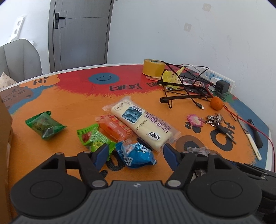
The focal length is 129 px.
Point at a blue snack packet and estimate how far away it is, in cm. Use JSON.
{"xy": [136, 155], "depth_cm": 15.2}
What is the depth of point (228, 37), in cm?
43.8
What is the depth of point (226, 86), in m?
0.414
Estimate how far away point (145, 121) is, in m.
0.206
